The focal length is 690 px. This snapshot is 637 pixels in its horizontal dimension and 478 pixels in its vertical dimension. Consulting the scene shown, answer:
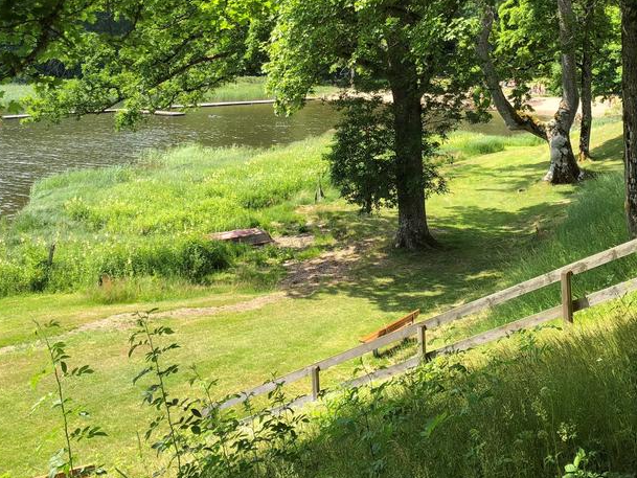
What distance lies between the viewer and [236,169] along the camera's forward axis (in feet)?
108

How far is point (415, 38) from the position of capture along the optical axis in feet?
32.4

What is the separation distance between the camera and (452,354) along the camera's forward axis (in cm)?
808

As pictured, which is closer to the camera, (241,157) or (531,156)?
(531,156)

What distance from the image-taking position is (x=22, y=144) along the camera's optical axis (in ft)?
152

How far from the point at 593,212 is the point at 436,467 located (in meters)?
11.1

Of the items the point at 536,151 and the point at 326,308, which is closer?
the point at 326,308

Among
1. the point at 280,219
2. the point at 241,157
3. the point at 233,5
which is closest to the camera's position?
the point at 233,5

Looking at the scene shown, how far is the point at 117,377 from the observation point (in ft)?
42.1

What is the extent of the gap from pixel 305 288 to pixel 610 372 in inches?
531

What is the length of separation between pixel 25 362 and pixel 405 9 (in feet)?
32.1

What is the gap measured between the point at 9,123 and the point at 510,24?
174ft

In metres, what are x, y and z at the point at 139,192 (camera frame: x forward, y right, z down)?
(29.06, -7.32, -1.94)

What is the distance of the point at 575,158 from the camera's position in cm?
2500

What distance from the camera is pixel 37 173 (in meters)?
37.4

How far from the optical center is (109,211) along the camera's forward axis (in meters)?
26.4

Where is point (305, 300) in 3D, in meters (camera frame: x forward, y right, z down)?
(16.62, -0.28, 1.44)

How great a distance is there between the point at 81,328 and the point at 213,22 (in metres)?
8.90

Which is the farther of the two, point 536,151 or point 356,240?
point 536,151

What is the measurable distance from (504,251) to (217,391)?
9052 mm

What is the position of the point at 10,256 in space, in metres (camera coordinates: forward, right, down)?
(20.95, -8.89, 0.47)

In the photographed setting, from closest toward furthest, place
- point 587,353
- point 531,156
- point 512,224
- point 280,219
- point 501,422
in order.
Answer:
point 501,422, point 587,353, point 512,224, point 280,219, point 531,156

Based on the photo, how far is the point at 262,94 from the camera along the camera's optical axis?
77971mm
